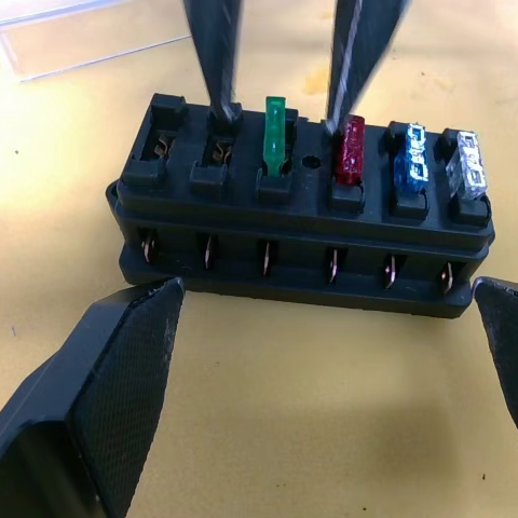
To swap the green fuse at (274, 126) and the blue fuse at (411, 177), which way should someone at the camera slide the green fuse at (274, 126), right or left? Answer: right
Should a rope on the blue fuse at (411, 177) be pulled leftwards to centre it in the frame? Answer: yes
